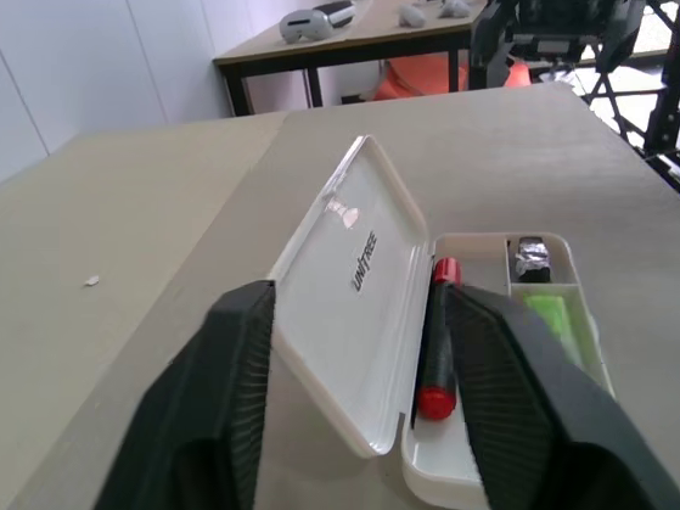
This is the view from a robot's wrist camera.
**Farther one, pixel column 659, row 212 or pixel column 410, row 500?**
Pixel column 659, row 212.

**in the picture how much farther away pixel column 130, row 242 is than pixel column 320, row 253
No need to be exact.**
Around 23 cm.

**In this photo, does pixel column 169, row 99 lie less than 43 cm from the point the shot was taken from? Yes or no?**
No.

